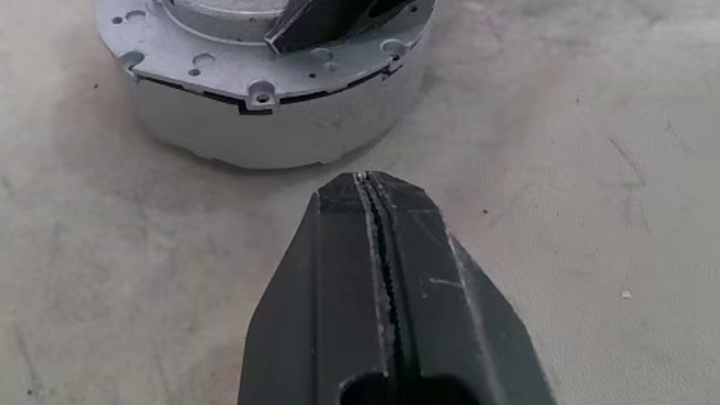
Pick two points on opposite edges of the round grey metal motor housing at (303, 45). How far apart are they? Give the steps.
Actual size ≈ 9.0 cm
Edge pixels: (95, 10), (423, 65)
Apparent size = √((423 - 95)² + (65 - 10)²) = 333 px
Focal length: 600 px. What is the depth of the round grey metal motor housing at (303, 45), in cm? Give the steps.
Depth = focal length · actual size / apparent size = 600 · 9.0 / 333 = 16.2 cm
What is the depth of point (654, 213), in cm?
14.9
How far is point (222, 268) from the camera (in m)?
0.14
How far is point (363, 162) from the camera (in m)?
0.16
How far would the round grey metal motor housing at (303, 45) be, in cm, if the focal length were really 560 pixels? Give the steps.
Depth = focal length · actual size / apparent size = 560 · 9.0 / 333 = 15.1 cm
